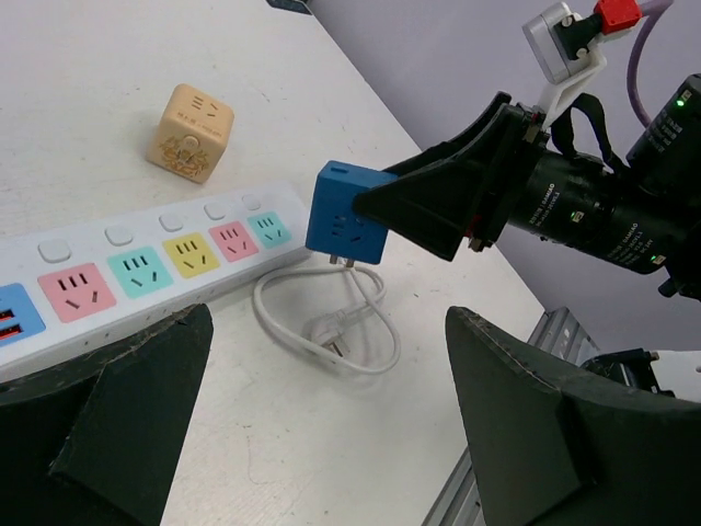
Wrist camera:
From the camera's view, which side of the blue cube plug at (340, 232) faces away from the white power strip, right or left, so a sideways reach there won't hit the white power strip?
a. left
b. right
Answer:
b
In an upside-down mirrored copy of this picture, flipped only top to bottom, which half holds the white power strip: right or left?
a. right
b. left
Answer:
b
